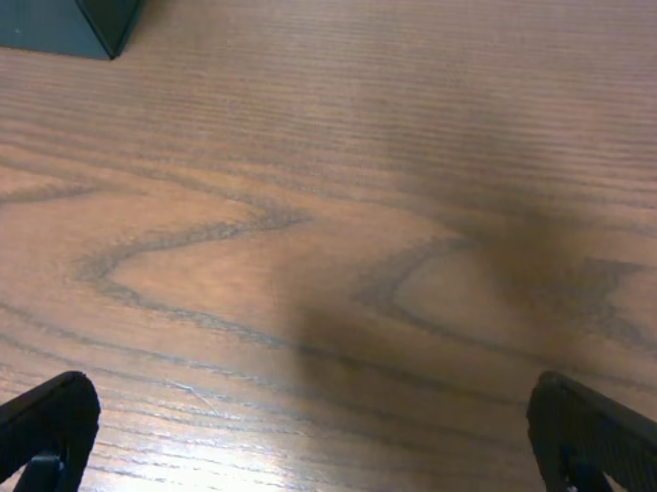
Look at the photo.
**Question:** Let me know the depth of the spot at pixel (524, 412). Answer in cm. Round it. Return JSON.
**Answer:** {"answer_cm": 19}

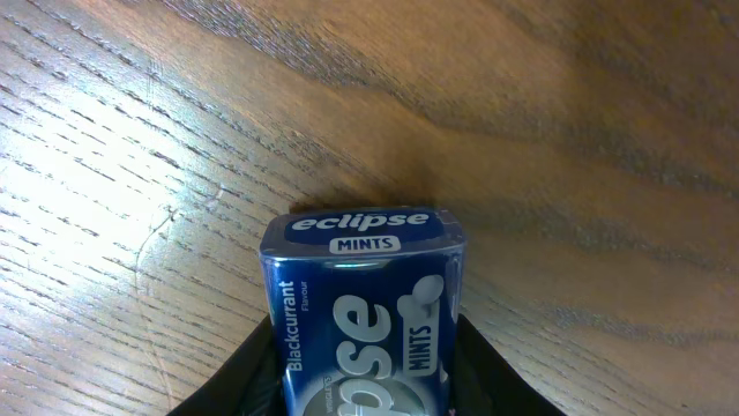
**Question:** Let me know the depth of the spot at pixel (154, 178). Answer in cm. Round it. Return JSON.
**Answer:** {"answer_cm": 8}

